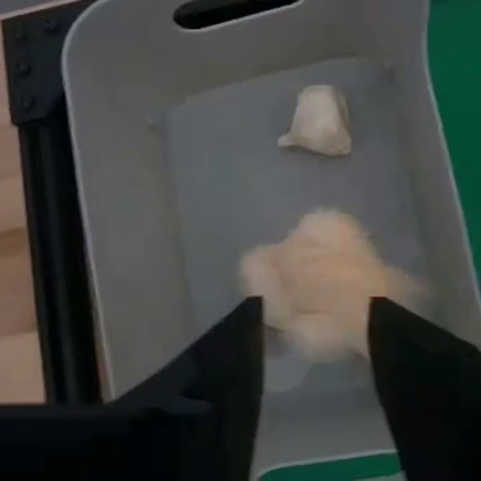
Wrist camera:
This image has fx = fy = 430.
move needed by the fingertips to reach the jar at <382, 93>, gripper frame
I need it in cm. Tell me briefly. I can't see the jar here.
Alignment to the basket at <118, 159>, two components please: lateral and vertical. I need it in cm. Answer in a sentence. To point right at the basket at <118, 159>, I need to shift 8.4 cm to the left and 2.5 cm up.
